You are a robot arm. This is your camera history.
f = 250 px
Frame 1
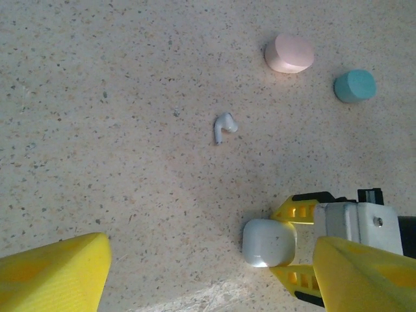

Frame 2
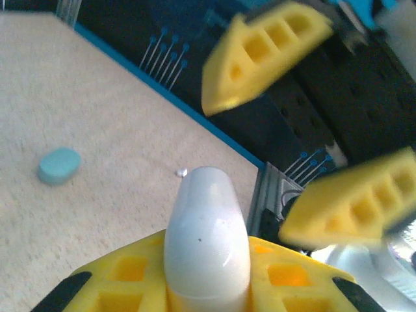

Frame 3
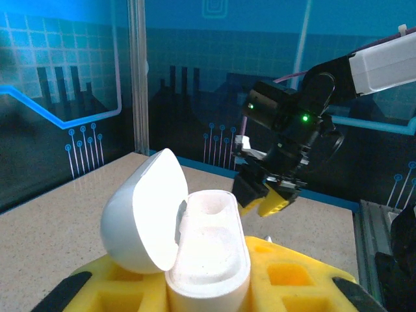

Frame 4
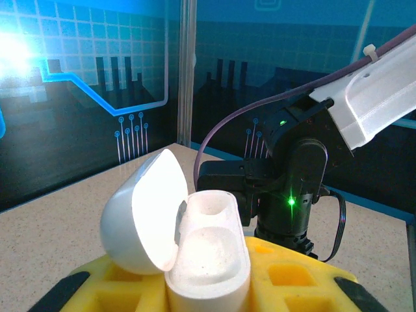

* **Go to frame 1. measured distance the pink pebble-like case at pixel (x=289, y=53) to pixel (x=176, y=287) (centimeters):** 26.6
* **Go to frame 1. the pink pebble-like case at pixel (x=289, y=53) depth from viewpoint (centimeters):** 28.3
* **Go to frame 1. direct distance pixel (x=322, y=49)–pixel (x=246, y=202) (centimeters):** 24.3
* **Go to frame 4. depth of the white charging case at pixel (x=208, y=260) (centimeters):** 6.4
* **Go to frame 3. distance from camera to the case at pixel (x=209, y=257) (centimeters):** 6.6
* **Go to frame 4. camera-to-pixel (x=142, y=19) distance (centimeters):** 69.3
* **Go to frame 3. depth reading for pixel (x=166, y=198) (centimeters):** 7.5
